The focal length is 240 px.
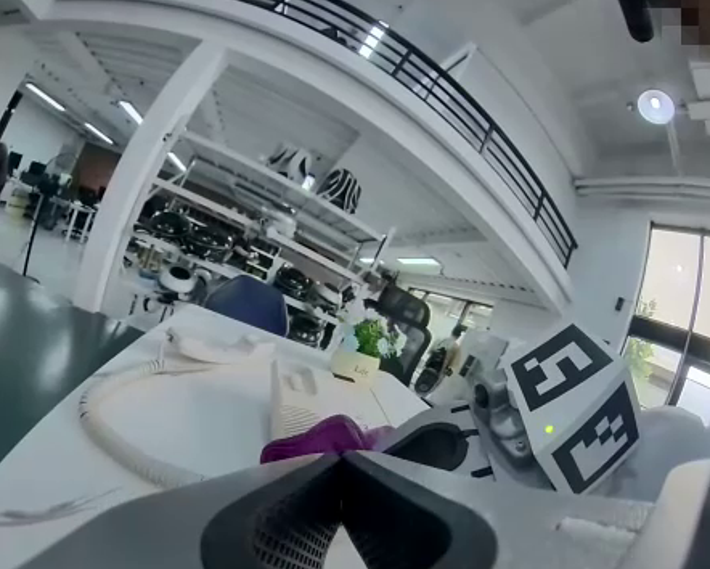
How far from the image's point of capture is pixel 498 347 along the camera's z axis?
3.607 meters

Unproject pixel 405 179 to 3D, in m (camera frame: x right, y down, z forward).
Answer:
(0.607, -1.277, 2.892)

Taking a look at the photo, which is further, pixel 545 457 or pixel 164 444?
pixel 164 444

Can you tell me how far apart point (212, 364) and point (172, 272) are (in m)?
1.887

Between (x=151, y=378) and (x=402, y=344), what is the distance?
52.9cm

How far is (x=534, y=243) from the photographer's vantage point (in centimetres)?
266.8

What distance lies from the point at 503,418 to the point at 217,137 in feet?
15.287

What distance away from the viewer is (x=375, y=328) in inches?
21.91

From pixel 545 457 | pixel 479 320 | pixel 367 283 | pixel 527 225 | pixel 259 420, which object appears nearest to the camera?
pixel 545 457

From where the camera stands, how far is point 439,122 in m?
2.031

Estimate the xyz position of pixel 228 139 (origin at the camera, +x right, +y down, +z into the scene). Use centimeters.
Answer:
(-204.0, -251.7, 361.9)

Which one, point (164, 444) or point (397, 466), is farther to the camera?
point (164, 444)

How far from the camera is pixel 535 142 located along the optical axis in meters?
3.045

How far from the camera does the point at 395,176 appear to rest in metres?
2.913

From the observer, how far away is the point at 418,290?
5.738 metres

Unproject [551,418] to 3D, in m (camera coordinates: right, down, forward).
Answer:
(0.098, 0.060, 0.090)

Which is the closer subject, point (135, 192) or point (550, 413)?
point (550, 413)

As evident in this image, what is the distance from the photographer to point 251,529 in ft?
0.129

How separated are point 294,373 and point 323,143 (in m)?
3.309

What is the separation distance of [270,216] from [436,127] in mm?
1629

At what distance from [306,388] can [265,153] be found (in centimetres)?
441.3

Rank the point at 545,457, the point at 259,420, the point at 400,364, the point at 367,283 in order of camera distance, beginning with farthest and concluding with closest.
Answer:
1. the point at 367,283
2. the point at 400,364
3. the point at 259,420
4. the point at 545,457

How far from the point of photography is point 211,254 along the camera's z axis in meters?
1.693
